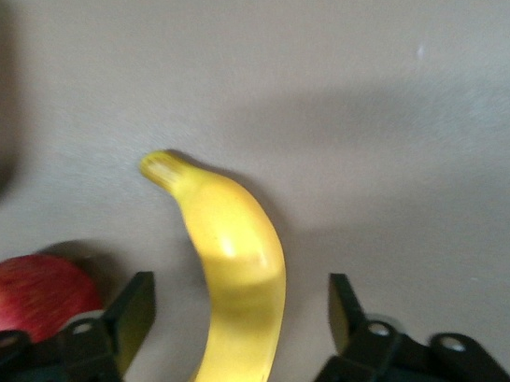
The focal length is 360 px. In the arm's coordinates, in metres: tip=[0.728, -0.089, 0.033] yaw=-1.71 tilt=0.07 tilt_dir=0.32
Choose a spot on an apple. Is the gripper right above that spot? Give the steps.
Apple: pixel (31, 293)
Spot straight below the gripper: (240, 298)
Offset right in the picture: about -0.086 m
Offset up in the picture: about 0.009 m
Picture right, in the arm's axes = (cos(yaw), sin(yaw)) = (cos(-1.71), sin(-1.71)) = (-0.139, -0.990)
Picture up, in the arm's axes = (-sin(yaw), cos(yaw)) = (0.990, -0.139)
Move = offset right * picture right + offset up * picture up = -0.086 * (-0.139, -0.990) + 0.009 * (0.990, -0.139) = (0.021, 0.084) m
New position = tip + move = (0.728, -0.089) + (0.021, 0.084) = (0.749, -0.005) m
Length of the move = sqrt(0.021^2 + 0.084^2) = 0.087 m
Lined up (within 0.02 m)? 0.087 >= 0.02, so no
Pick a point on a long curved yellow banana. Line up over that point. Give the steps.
Long curved yellow banana: pixel (233, 233)
Spot straight below the gripper: (240, 298)
Offset right in the picture: about -0.002 m
Offset up in the picture: about 0.031 m
Picture right, in the arm's axes = (cos(yaw), sin(yaw)) = (cos(-1.71), sin(-1.71)) = (-0.139, -0.990)
Picture up, in the arm's axes = (-sin(yaw), cos(yaw)) = (0.990, -0.139)
Move = offset right * picture right + offset up * picture up = -0.002 * (-0.139, -0.990) + 0.031 * (0.990, -0.139) = (0.031, -0.002) m
New position = tip + move = (0.728, -0.089) + (0.031, -0.002) = (0.759, -0.091) m
Length of the move = sqrt(0.031^2 + (-0.002)^2) = 0.031 m
Lined up before moving (within 0.02 m)? 0.031 >= 0.02, so no
